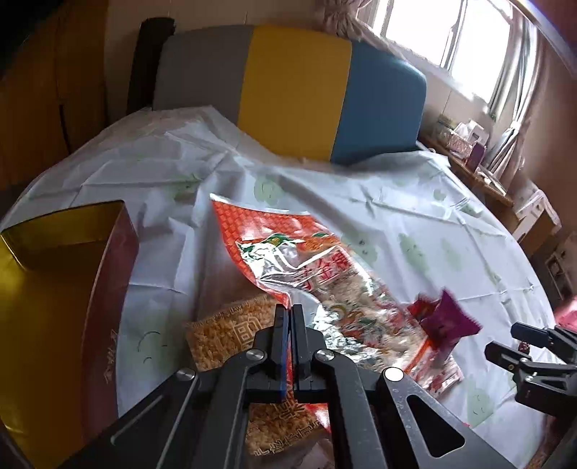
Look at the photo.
> How far away does the spot at [295, 285] sit from the point where this was shot? In cm, please. Just the number.
15.0
> Is the spot at [146, 351] nearer to the camera than the spot at [402, 225], or the other way round?
spot at [146, 351]
> Is the spot at [291, 122] further away from the camera than the large orange snack bag at [307, 267]? Write 1 for yes and 0 for no.
1
> Report the depth value at the spot at [159, 215]. In cm, please. Just the number.
21.8
> Is the spot at [143, 357] less than 5 cm from the camera? Write 1 for yes and 0 for no.
0
> Where along the depth axis is the spot at [256, 367], counting from the camera? In cm, please. Just the number.
7.2
> What's the length of the vector from the spot at [146, 351] to the large orange snack bag at [307, 267]? In cm, please. Just the number.
13.8
